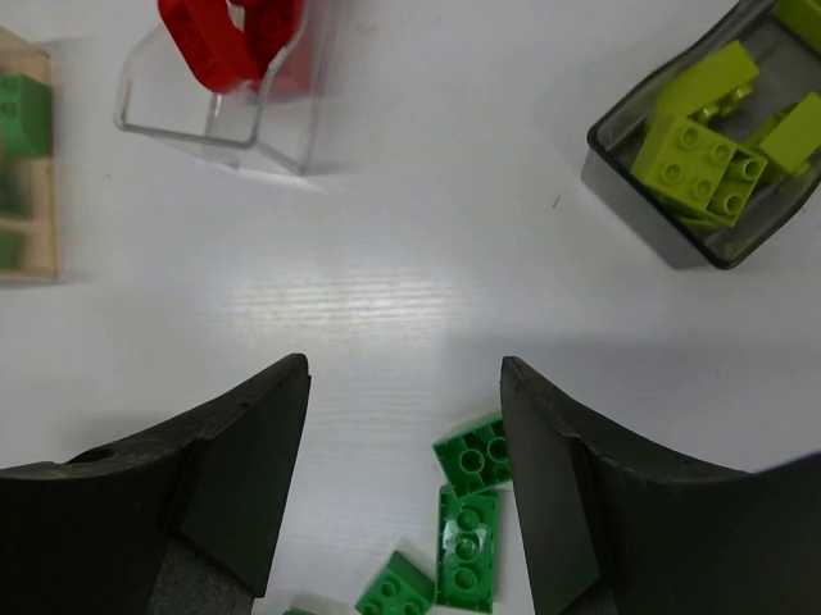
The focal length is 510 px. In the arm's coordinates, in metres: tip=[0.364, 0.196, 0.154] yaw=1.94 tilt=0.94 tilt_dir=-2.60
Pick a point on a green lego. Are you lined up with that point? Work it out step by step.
Green lego: pixel (475, 461)
Spot straight below the gripper: (468, 349)
Offset right in the picture: about 0.005 m
Offset up in the picture: about -0.058 m
Picture right, in the arm's axes = (cos(yaw), sin(yaw)) = (cos(1.94), sin(1.94)) = (-0.361, 0.933)
Picture up, in the arm's axes = (-sin(yaw), cos(yaw)) = (-0.933, -0.361)
Move = offset right * picture right + offset up * picture up = 0.005 * (-0.361, 0.933) + (-0.058) * (-0.933, -0.361) = (0.052, 0.026) m
Target = tip + move = (0.364, 0.196) + (0.052, 0.026) = (0.416, 0.222) m
Length of the move = sqrt(0.052^2 + 0.026^2) = 0.058 m
Lined up (within 0.02 m)? 0.058 >= 0.02, so no
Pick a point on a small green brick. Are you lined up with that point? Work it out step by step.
Small green brick: pixel (708, 90)
Spot straight below the gripper: (468, 349)
Offset right in the picture: about 0.115 m
Offset up in the picture: about 0.118 m
Picture right, in the arm's axes = (cos(yaw), sin(yaw)) = (cos(1.94), sin(1.94)) = (-0.361, 0.933)
Picture up, in the arm's axes = (-sin(yaw), cos(yaw)) = (-0.933, -0.361)
Move = offset right * picture right + offset up * picture up = 0.115 * (-0.361, 0.933) + 0.118 * (-0.933, -0.361) = (-0.152, 0.065) m
Target = tip + move = (0.364, 0.196) + (-0.152, 0.065) = (0.212, 0.261) m
Length of the move = sqrt((-0.152)^2 + 0.065^2) = 0.165 m
Lined up (within 0.02 m)? 0.165 >= 0.02, so no
